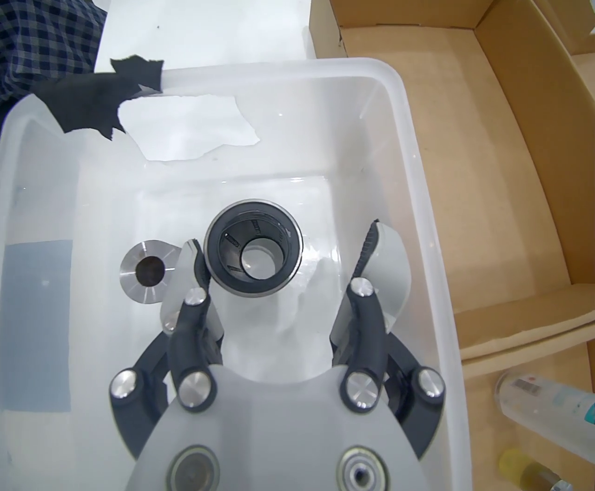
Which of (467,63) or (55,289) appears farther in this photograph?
(467,63)

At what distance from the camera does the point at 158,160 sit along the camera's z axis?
15.9 cm

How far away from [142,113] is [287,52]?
0.19 m

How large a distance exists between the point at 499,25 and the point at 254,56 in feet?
0.90

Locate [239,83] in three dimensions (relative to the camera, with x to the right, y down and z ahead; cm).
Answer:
(-2.4, -7.5, 10.6)

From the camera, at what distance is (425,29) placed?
234 mm

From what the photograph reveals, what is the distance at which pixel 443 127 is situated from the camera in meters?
0.21

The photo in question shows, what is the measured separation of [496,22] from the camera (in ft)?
0.69

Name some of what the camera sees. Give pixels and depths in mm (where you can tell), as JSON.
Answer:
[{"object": "clear bin", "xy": [399, 106]}, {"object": "metal disc", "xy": [146, 273], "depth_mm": 135}, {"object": "black ring", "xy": [227, 254]}]

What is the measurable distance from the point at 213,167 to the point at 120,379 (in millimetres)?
147

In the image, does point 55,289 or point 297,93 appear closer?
point 297,93

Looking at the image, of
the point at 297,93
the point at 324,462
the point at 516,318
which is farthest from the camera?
the point at 516,318

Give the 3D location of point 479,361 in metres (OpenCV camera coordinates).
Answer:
(0.100, 0.065, 0.108)

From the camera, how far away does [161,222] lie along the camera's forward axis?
0.19m

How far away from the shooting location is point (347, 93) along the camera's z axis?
0.381 ft

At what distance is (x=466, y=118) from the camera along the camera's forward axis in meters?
0.21

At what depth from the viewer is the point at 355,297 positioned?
8.3 centimetres

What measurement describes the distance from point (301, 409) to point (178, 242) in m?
0.17
